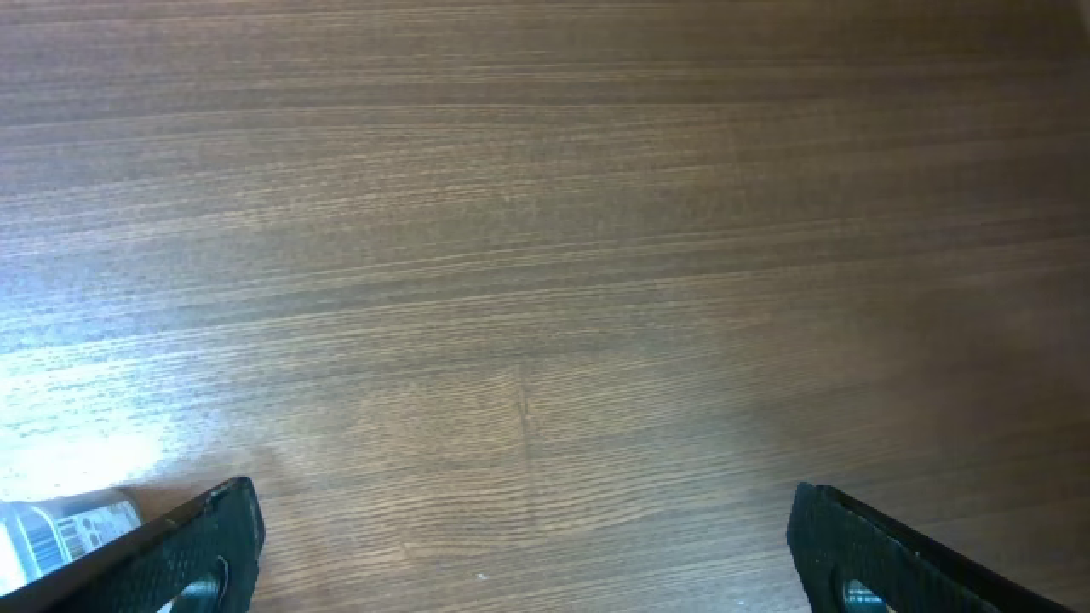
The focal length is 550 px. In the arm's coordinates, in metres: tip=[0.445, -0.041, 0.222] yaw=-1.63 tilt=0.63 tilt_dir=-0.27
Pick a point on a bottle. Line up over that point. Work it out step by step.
Bottle: pixel (58, 528)
Going straight down, the gripper lands at: (481, 437)
Offset right in the image ≈ -0.178 m
Offset up in the image ≈ -0.034 m
Image right, in the arm's axes = (cos(yaw), sin(yaw)) = (cos(-1.63), sin(-1.63)) = (-0.059, -0.998)
Image up, in the arm's axes = (-sin(yaw), cos(yaw)) = (0.998, -0.059)
Move = offset right × image right + offset up × image up = -0.178 × (-0.059, -0.998) + (-0.034) × (0.998, -0.059) = (-0.023, 0.180) m
Target = tip + move = (0.445, -0.041) + (-0.023, 0.180) = (0.422, 0.139) m
Length of the move = √((-0.023)² + 0.180²) = 0.181 m
Lined up before moving (within 0.02 m)? 0.181 ≥ 0.02, so no
